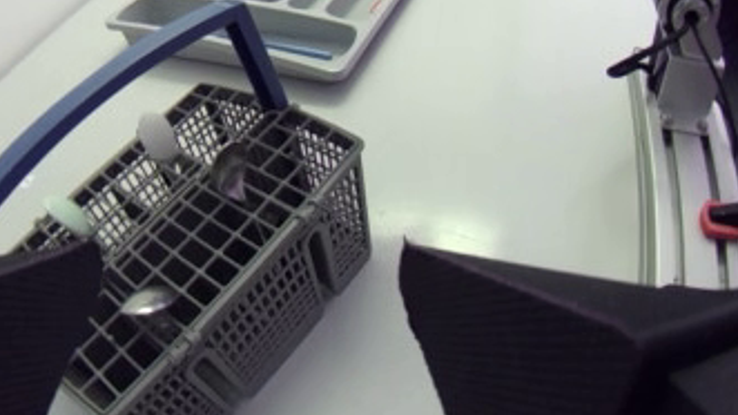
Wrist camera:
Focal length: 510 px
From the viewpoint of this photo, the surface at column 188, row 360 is twenty-four centimetres away.
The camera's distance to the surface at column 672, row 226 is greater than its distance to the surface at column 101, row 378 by twelve centimetres.
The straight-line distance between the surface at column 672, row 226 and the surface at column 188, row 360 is thirty-four centimetres.
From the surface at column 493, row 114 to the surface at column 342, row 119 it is fifteen centimetres.
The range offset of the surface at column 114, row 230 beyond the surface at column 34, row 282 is twenty-one centimetres.
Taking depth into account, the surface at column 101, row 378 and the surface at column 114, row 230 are ten centimetres apart.
